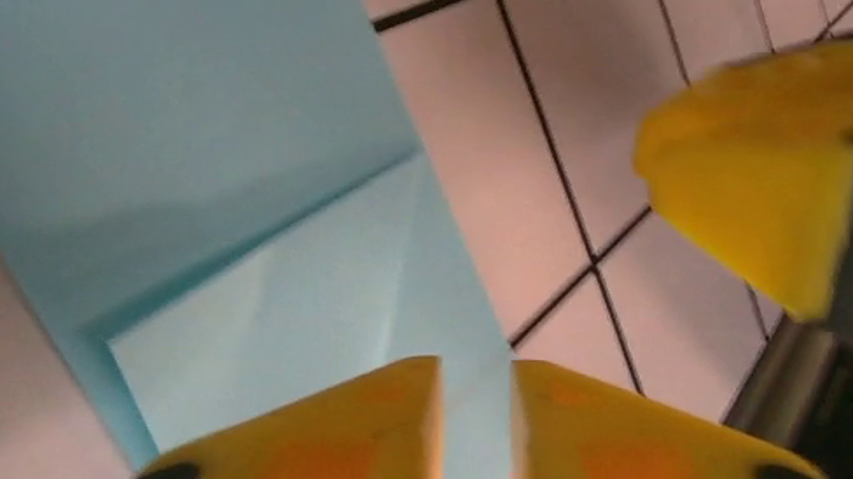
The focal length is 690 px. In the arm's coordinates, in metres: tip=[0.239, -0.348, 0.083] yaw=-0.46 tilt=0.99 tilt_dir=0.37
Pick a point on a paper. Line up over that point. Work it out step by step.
Paper: pixel (149, 84)
Going straight down, the gripper lands at: (223, 354)
Error right in the picture ~ -0.020 m
Error up in the picture ~ 0.054 m
Picture right, in the arm's axes = (cos(yaw), sin(yaw)) = (cos(-0.46), sin(-0.46)) = (0.896, -0.444)
Picture up, in the arm's axes = (-sin(yaw), cos(yaw)) = (0.444, 0.896)
Move = error right * picture right + error up * picture up = -0.020 * (0.896, -0.444) + 0.054 * (0.444, 0.896) = (0.006, 0.057) m
Goal = tip + move = (0.239, -0.348) + (0.006, 0.057) = (0.245, -0.291) m
Length of the move = sqrt(0.006**2 + 0.057**2) = 0.057 m
Lined up before the move (within 0.02 m)? 0.057 >= 0.02, so no
